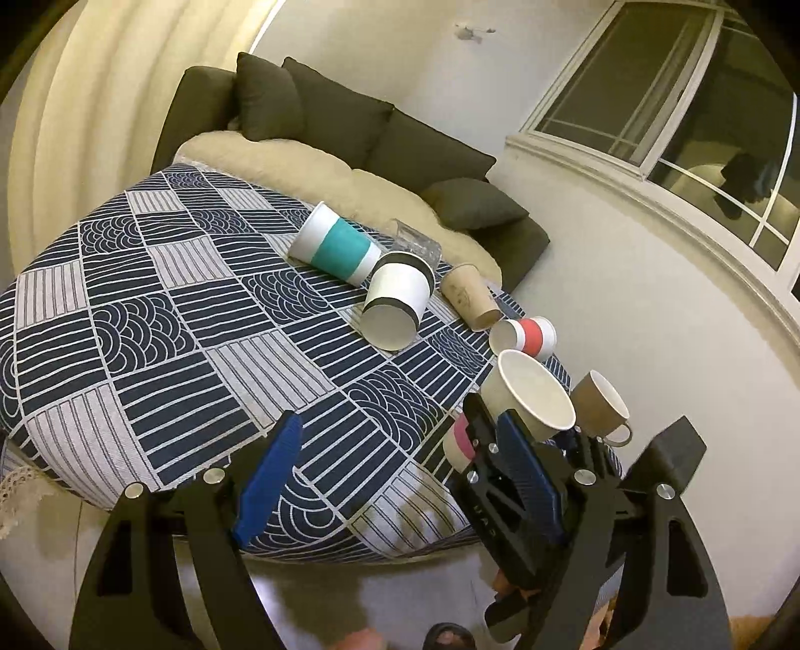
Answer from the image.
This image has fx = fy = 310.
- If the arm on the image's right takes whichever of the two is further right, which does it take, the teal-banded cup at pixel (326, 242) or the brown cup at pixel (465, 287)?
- The brown cup
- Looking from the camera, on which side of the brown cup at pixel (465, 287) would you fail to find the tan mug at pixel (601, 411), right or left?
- Left
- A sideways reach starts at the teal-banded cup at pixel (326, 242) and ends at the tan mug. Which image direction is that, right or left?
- Right
